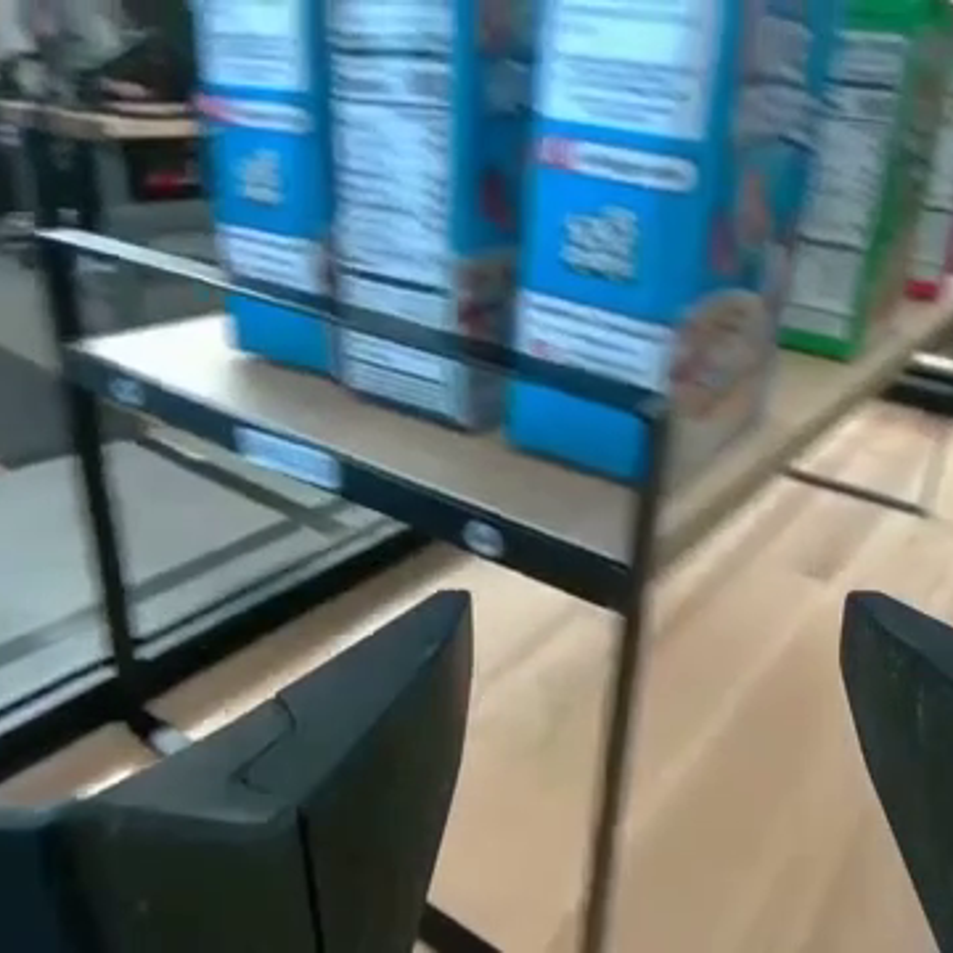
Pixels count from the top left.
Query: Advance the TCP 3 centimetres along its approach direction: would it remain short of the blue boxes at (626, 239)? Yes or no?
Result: Yes
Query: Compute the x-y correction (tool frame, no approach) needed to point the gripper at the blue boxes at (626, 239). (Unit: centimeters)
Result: 0.3 centimetres left, then 4.3 centimetres up
